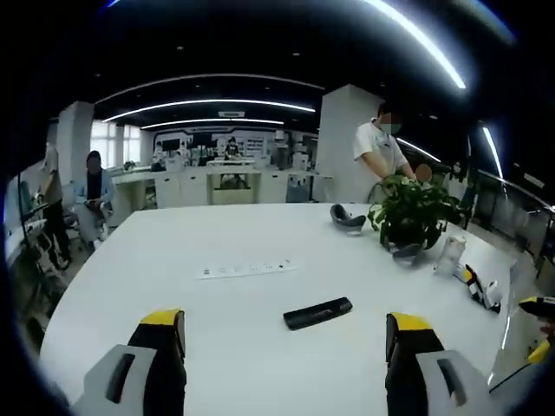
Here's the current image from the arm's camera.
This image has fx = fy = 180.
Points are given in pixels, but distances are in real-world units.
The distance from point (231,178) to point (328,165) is 169 cm.
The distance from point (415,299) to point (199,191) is 219 cm.
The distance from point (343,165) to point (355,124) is 55 cm.
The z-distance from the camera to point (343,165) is 215 cm.
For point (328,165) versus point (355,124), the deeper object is point (328,165).
